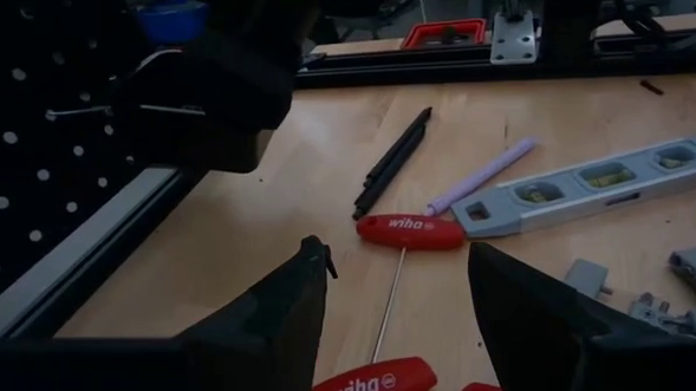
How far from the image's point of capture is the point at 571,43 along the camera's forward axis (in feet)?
1.329

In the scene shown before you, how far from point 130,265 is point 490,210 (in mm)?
297

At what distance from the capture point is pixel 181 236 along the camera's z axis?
346mm

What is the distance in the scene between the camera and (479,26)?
0.567 metres

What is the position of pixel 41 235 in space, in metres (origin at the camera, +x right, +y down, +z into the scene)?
(-0.230, 0.030, 0.292)

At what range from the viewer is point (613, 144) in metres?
0.323

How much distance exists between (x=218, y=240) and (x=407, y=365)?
0.665 ft

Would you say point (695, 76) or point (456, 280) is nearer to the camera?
point (456, 280)

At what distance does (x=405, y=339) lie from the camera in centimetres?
22.5

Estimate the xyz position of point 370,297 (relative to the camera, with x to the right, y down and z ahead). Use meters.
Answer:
(0.015, 0.067, 0.253)

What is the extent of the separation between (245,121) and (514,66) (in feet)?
1.148

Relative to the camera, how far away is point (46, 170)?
0.294 meters

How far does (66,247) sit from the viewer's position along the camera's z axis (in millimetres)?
308

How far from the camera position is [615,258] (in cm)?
23.6

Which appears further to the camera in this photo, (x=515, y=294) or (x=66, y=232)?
(x=66, y=232)

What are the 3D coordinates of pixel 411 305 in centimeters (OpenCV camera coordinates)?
(4.1, 7.0, 24.2)

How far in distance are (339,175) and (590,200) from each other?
0.687 ft

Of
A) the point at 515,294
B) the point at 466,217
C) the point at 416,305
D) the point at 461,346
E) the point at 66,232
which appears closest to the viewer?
the point at 515,294

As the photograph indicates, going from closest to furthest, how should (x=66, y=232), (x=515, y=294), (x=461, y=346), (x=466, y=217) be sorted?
(x=515, y=294) → (x=461, y=346) → (x=466, y=217) → (x=66, y=232)

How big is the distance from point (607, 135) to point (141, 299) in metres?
0.416

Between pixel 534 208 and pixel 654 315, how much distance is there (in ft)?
0.306

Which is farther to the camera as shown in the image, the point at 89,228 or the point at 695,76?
the point at 695,76

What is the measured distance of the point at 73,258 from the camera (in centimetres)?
31.3
